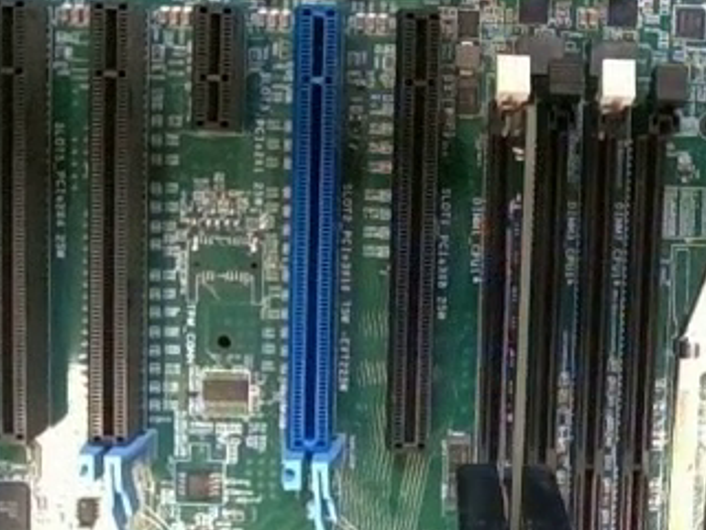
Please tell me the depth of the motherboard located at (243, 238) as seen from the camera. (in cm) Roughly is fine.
19cm, roughly.
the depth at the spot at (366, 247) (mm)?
Close to 185mm.
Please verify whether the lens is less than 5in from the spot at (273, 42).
No
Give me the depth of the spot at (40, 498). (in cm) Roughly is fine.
Roughly 20cm.
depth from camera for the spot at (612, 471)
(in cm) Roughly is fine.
18cm, roughly.
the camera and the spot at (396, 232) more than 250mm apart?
No
